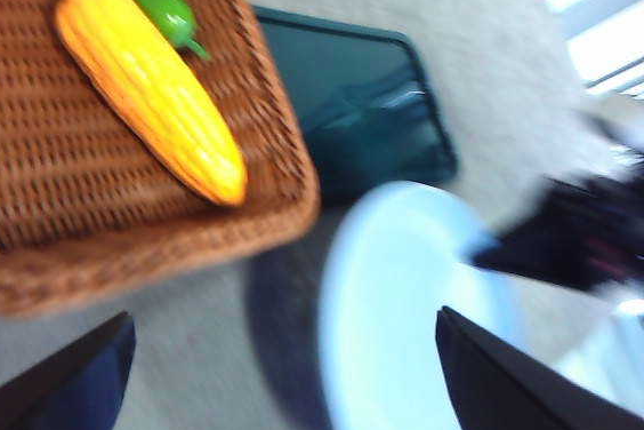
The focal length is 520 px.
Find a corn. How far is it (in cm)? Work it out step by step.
Pixel: (133, 65)
Edge pixels: (122, 119), (187, 67)
Size in the image = √((187 − 122)² + (119 − 67)²) = 83 px
Actual size ≈ 4.6 cm
Depth = focal length × actual size / size in the image = 520 × 4.6 / 83 = 28.8 cm
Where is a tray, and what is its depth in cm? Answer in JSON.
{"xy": [48, 212], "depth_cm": 26.1}
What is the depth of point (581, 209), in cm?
31.3
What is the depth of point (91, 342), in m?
0.104
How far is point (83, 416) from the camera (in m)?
0.098
